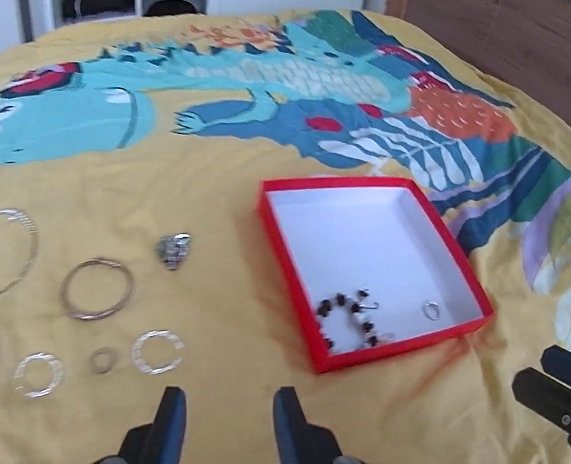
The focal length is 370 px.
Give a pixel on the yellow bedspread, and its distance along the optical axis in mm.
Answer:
(212, 235), 372 mm

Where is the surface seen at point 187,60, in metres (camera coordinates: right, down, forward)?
(-0.200, -0.396, 0.736)

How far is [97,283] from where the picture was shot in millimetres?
305

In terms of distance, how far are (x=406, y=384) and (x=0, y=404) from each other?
0.35m

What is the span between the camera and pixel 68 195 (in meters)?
0.38

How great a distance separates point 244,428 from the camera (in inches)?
9.36

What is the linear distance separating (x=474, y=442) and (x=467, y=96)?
2.334ft

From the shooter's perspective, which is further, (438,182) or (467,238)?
(438,182)

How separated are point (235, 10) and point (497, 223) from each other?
54.74 inches

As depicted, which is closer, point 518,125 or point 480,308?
point 480,308

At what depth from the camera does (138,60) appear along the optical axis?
70.1 centimetres

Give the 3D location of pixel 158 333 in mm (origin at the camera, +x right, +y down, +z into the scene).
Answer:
(-105, 83, 282)

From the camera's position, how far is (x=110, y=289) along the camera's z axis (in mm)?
305

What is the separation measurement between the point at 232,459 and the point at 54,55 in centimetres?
99.0

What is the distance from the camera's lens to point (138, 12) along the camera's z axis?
50.96 inches

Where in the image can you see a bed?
(235,99)

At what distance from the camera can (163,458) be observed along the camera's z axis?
71 millimetres

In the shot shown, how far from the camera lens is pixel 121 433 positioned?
0.21 meters

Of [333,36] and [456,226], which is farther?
[333,36]
